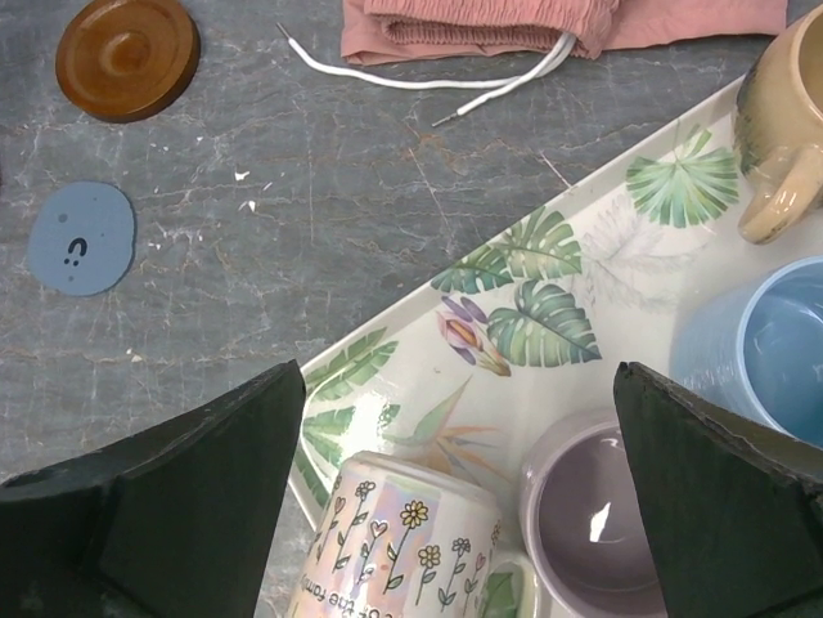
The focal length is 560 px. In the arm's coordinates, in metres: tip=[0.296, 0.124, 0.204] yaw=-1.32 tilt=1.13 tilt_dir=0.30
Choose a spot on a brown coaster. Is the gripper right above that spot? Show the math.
Brown coaster: pixel (130, 41)
Going straight down, the gripper lands at: (492, 413)
Gap right in the image ≈ -0.269 m
Gap up in the image ≈ 0.279 m
Image right, in the arm's axes = (cos(yaw), sin(yaw)) = (cos(-1.32), sin(-1.32)) = (0.248, -0.969)
Image up, in the arm's axes = (-sin(yaw), cos(yaw)) = (0.969, 0.248)
Move = gap right · image right + gap up · image up = -0.269 · (0.248, -0.969) + 0.279 · (0.969, 0.248) = (0.204, 0.330) m
Target = tip + move = (0.296, 0.124) + (0.204, 0.330) = (0.500, 0.454) m
Length of the move = √(0.204² + 0.330²) = 0.388 m
Lined up (within 0.02 m)? 0.388 ≥ 0.02, so no
